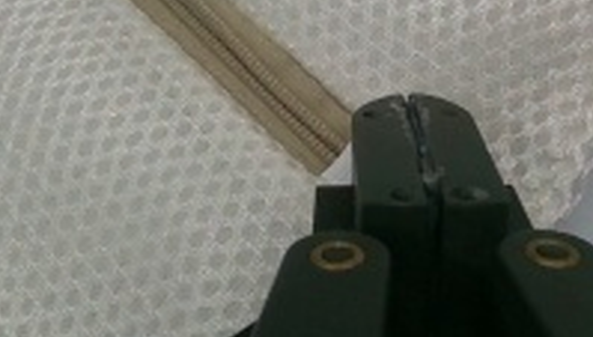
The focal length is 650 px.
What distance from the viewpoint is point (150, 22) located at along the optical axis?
0.439ft

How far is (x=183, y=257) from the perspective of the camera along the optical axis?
10.4 centimetres

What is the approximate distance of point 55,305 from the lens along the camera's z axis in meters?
0.11

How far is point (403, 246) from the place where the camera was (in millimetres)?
75

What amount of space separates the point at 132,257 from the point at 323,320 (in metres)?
0.05

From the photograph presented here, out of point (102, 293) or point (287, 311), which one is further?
point (102, 293)

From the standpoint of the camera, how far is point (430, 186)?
78 millimetres

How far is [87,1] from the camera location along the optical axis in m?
0.14

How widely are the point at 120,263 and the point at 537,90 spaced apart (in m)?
0.07

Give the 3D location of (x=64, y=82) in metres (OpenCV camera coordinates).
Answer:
(-0.044, -0.017, 0.128)

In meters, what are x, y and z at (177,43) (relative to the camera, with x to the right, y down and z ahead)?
(-0.023, -0.025, 0.129)

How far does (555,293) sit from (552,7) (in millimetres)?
53

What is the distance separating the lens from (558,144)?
9.4 cm

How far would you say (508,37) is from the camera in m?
0.10

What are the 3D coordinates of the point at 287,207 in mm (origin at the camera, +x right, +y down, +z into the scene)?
(-1, 6, 102)

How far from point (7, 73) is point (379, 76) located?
0.08 meters

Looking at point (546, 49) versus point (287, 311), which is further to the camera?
point (546, 49)

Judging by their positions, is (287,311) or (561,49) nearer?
(287,311)

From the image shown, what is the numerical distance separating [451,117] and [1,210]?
0.263ft

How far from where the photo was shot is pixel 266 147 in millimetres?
107

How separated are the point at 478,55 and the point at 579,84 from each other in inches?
0.64
